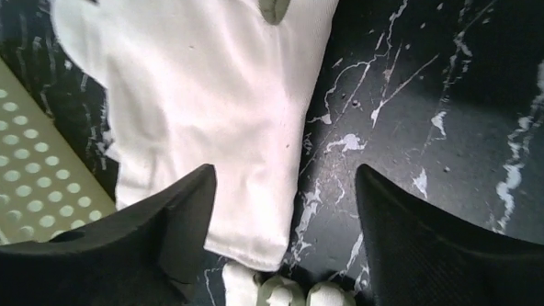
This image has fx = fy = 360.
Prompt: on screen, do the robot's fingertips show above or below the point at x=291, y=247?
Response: Above.

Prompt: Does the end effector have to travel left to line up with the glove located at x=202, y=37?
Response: Yes.

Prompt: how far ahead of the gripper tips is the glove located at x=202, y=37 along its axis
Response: Around 7.6 centimetres.

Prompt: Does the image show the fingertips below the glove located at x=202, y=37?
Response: Yes.

